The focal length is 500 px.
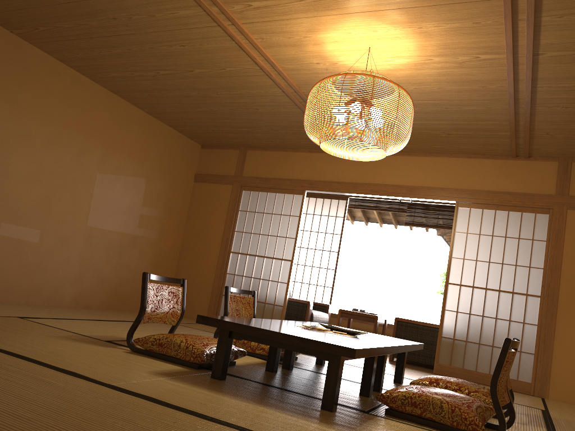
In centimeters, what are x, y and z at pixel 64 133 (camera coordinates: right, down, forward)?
(-235, -97, 526)

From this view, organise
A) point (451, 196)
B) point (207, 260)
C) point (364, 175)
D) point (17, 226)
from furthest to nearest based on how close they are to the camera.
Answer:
point (207, 260) > point (364, 175) > point (451, 196) > point (17, 226)

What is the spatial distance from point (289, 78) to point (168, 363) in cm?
271

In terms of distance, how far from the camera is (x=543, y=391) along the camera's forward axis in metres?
4.96

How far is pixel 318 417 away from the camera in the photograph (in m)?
2.46

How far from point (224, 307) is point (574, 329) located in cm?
347

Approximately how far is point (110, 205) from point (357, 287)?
9.24m

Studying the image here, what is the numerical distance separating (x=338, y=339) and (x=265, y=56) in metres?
2.46

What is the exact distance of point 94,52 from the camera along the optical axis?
187 inches

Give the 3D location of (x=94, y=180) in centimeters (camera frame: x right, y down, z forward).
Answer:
(-220, -51, 567)

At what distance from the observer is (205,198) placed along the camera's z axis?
718 centimetres

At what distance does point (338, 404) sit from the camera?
2864mm

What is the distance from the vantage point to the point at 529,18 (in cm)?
305

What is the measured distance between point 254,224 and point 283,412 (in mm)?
7716

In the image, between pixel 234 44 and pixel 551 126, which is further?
pixel 551 126

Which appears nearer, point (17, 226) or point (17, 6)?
point (17, 6)

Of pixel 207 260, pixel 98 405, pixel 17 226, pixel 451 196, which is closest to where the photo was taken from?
pixel 98 405

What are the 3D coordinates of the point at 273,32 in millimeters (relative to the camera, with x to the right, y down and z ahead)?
(-105, -1473, 3805)

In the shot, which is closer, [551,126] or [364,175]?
[551,126]

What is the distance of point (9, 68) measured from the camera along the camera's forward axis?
4.66 m

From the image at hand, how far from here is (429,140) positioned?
5492mm

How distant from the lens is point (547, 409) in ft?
13.7

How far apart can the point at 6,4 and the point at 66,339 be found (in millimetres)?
2819
